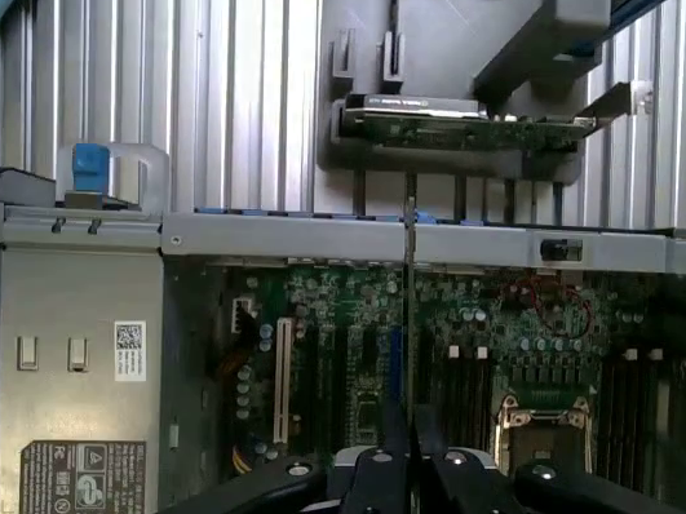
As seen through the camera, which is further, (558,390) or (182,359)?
(558,390)

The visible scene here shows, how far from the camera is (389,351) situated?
0.371m

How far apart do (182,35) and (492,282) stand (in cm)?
29.3

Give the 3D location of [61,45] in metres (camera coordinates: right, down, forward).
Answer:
(-0.204, -0.153, 0.378)

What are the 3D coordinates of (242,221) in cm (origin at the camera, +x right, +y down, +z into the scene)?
(-4.2, -1.5, 21.5)

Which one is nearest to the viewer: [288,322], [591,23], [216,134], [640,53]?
[591,23]

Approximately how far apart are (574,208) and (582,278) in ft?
0.254

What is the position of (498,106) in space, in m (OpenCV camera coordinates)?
(0.119, -0.116, 0.389)

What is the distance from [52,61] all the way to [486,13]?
32.3 cm

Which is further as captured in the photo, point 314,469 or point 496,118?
point 496,118

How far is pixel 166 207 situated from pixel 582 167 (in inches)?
12.63

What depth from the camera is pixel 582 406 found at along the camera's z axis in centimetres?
37.6

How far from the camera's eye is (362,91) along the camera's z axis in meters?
0.381

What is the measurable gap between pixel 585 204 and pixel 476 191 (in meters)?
0.092

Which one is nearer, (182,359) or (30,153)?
(182,359)

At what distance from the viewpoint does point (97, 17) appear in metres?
0.381

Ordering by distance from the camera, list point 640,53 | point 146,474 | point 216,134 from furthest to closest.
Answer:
point 640,53, point 216,134, point 146,474

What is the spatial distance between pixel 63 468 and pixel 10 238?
98 mm

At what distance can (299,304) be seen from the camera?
1.207 feet

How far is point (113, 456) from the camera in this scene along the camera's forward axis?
0.710 ft

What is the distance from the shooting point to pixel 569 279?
1.149ft

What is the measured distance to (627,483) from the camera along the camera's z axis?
1.242ft

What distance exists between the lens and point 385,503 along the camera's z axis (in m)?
0.088
